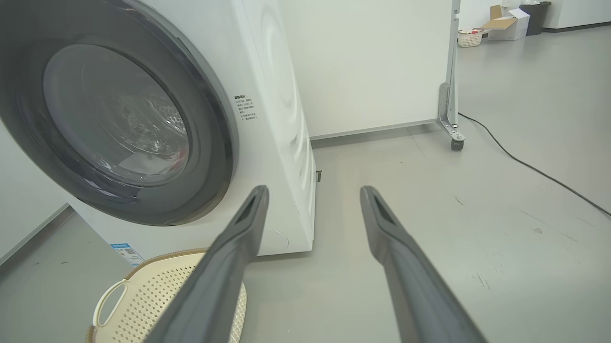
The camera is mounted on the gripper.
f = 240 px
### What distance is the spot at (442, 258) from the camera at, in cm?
about 51.7 centimetres

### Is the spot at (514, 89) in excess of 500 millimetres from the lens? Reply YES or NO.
YES

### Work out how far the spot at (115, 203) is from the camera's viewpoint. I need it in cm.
about 49.1 centimetres

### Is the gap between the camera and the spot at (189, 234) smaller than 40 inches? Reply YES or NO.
YES

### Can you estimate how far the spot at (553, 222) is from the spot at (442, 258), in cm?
about 24.4 centimetres

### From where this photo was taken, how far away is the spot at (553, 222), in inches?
about 19.0 inches

